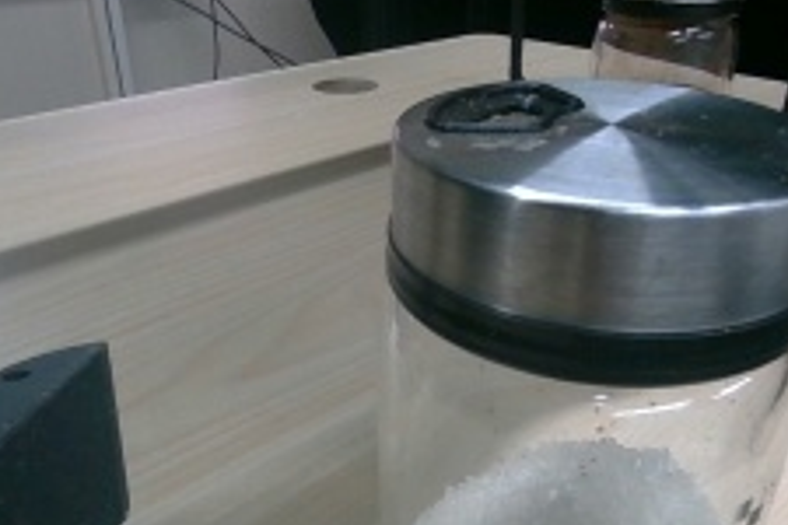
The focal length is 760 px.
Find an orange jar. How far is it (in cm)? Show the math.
Position in the image: (674, 8)
Edges: (604, 8), (736, 24)
Apparent size = √((736 − 604)² + (24 − 8)²) = 133 px
True size ≈ 5.5 cm
Distance from the camera = focal length × true size ÷ apparent size = 760 × 5.5 ÷ 133 = 31.4 cm
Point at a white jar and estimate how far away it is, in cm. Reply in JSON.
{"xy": [600, 414], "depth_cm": 8.9}
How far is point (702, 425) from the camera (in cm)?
9.0
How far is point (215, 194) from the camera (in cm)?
39.8
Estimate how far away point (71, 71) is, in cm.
155.6
